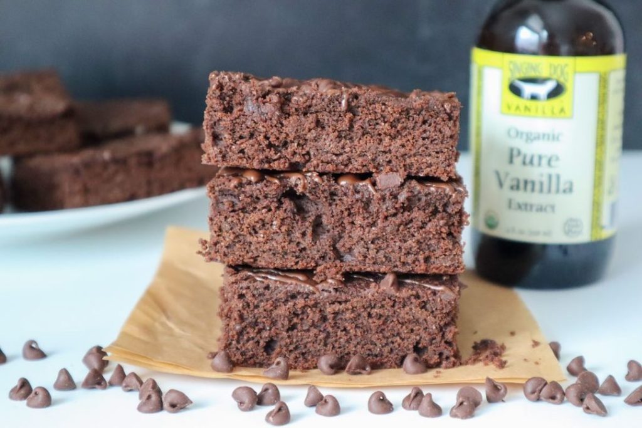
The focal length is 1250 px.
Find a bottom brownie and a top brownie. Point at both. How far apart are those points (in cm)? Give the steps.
Bottom brownie: at (338, 317), depth ≈ 33.4 cm
Top brownie: at (328, 127), depth ≈ 32.5 cm
Offset in the image plane ≈ 5.0 cm
Depth offset = 33.4 - 32.5 = 0.9 cm
Straight-line distance = √(offset in the image plane² + depth offset²) = √(5.0² + 0.9²) = 5.1 cm
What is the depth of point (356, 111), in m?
0.325
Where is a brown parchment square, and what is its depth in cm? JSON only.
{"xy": [196, 329], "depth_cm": 35.4}
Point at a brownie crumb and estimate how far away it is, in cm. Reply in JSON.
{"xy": [487, 353], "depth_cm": 33.4}
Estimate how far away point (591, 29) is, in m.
0.368
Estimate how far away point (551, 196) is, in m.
0.378
